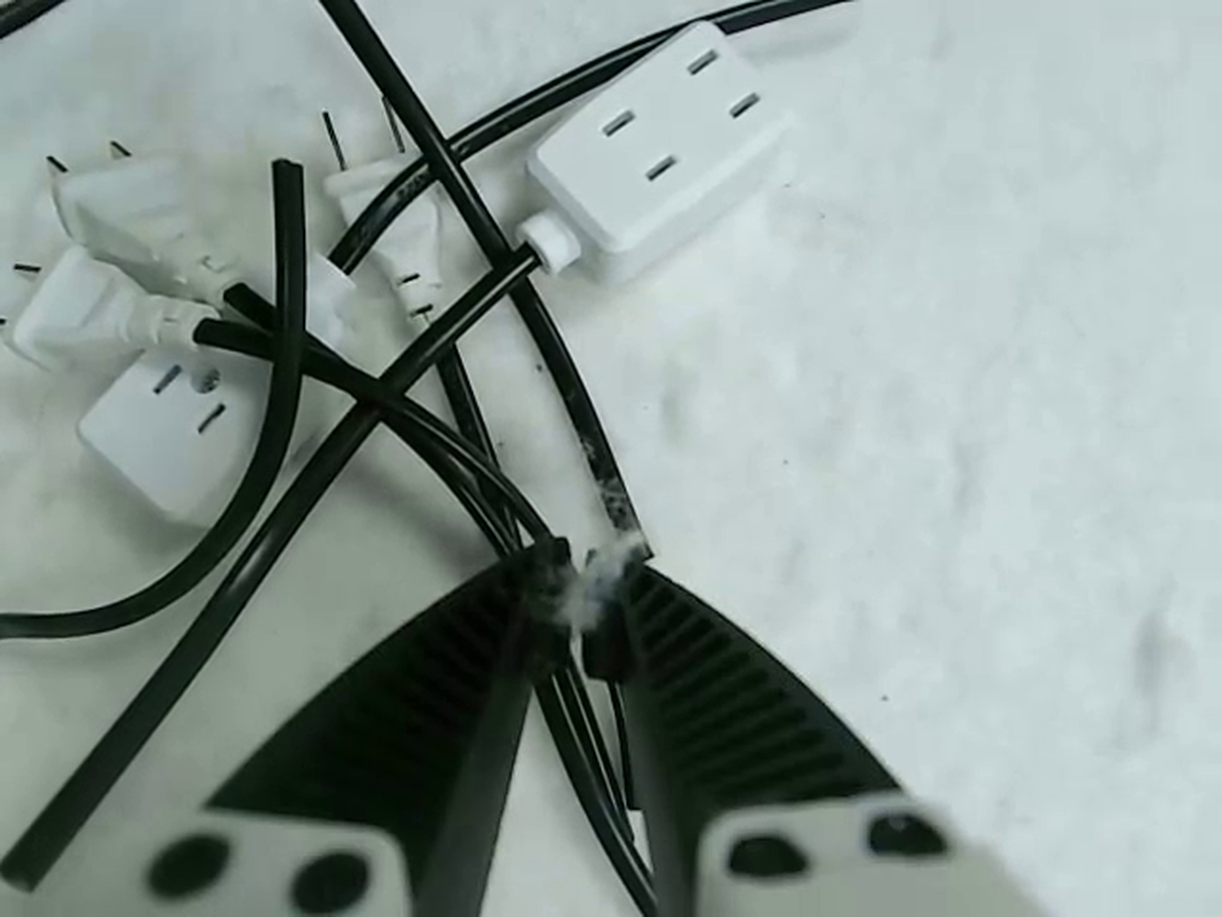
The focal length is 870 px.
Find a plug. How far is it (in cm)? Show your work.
Location: (676, 142)
Opposite edges: (537, 249), (758, 76)
Apparent span = sqrt((758 - 537)^2 + (249 - 76)^2) = 281 px
Physical span ≈ 5.4 cm
Depth = focal length * physical span / apparent span = 870 * 5.4 / 281 = 16.7 cm
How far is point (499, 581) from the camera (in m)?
0.13
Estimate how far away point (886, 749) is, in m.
0.17
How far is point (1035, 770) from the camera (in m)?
0.16
